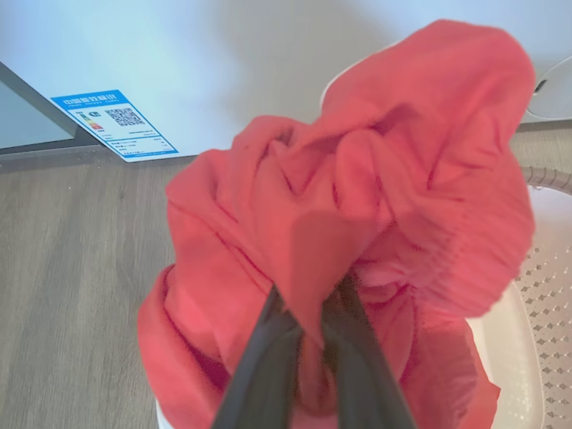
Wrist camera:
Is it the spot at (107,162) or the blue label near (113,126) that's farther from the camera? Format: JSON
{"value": "spot at (107,162)"}
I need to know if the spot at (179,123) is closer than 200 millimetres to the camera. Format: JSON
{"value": false}
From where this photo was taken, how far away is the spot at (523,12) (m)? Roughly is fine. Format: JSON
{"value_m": 0.23}
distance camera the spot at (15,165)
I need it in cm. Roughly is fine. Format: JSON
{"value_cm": 55}
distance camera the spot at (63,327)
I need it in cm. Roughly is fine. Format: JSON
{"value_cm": 44}
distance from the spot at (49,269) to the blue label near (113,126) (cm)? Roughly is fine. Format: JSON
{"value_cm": 21}
